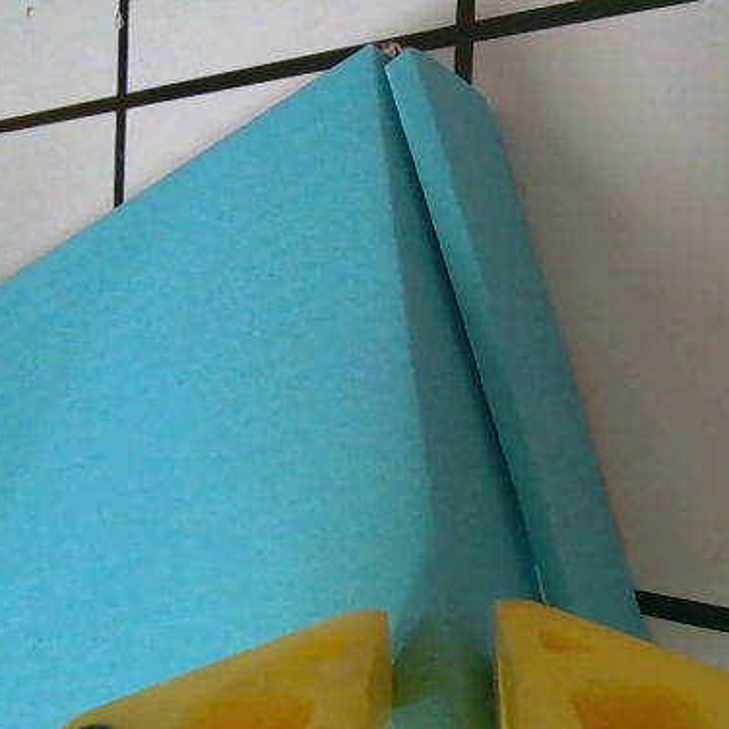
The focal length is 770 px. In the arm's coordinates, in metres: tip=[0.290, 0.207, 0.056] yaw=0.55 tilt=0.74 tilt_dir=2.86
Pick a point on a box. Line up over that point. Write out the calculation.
Box: at (190, 532)
Going straight down, the gripper lands at: (439, 647)
Error right in the image ≈ -0.050 m
Error up in the image ≈ 0.011 m
Image right, in the arm's axes = (cos(yaw), sin(yaw)) = (cos(0.55), sin(0.55)) = (0.853, 0.523)
Image up, in the arm's axes = (-sin(yaw), cos(yaw)) = (-0.523, 0.853)
Move = error right × image right + error up × image up = -0.050 × (0.853, 0.523) + 0.011 × (-0.523, 0.853) = (-0.048, -0.017) m
New position = tip + move = (0.290, 0.207) + (-0.048, -0.017) = (0.242, 0.190) m
Distance to move = √((-0.048)² + (-0.017)²) = 0.051 m
Already lined up (within 0.02 m)? 0.051 ≥ 0.02, so no
